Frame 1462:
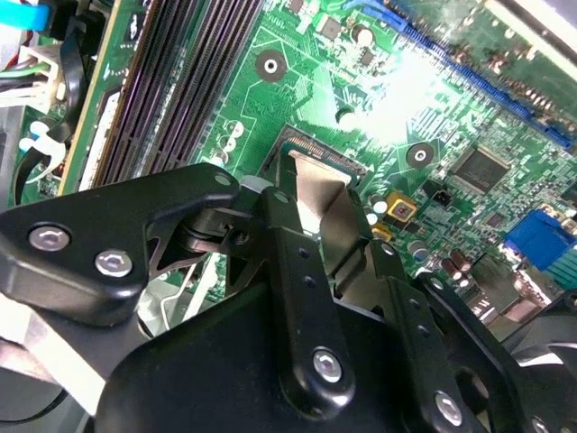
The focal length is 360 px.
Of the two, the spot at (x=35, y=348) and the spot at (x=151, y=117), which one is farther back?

The spot at (x=151, y=117) is more distant.

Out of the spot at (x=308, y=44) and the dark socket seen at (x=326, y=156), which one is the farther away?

The dark socket seen at (x=326, y=156) is the more distant one.

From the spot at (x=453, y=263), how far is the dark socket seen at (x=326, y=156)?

Roughly 8.9 centimetres.

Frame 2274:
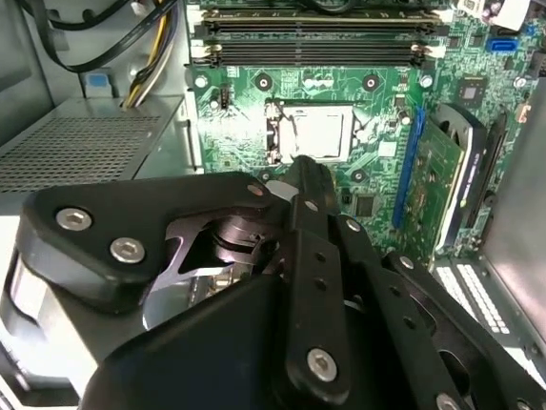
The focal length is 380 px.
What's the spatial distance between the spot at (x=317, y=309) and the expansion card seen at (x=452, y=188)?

Close to 18.5 centimetres.

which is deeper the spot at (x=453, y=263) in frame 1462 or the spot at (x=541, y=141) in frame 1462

The spot at (x=453, y=263) in frame 1462 is further.

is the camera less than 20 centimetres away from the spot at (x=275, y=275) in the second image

yes

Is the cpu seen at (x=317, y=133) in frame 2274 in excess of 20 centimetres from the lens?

yes

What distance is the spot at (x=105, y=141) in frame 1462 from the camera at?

Looks like 14.1 centimetres.

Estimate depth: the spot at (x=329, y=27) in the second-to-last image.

Depth: 13.2 centimetres.

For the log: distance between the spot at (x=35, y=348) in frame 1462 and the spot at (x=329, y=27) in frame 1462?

About 13.1 centimetres apart.

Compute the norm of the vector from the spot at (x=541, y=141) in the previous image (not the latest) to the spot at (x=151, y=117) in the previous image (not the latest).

roughly 16.8 centimetres

